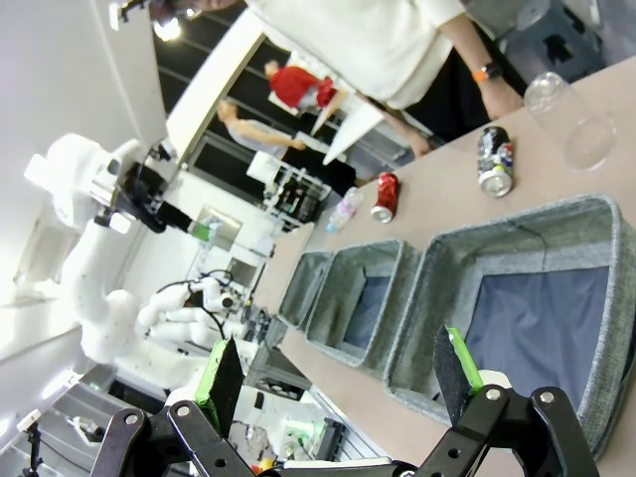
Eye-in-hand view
depth to the dark can at (492, 160) ... 49.6 centimetres
the dark can at (492, 160) / point (49, 461) distance ... 424.9 centimetres
distance camera to point (49, 461) ... 247.5 centimetres
